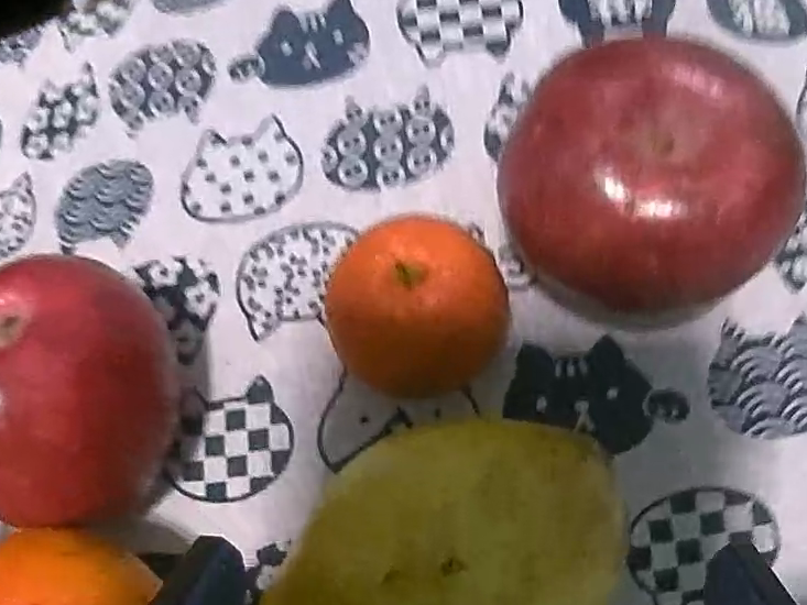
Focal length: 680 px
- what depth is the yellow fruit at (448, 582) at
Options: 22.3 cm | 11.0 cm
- 11.0 cm
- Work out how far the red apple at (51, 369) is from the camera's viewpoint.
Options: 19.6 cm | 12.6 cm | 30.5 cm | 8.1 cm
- 12.6 cm
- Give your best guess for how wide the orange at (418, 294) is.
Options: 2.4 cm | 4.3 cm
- 4.3 cm
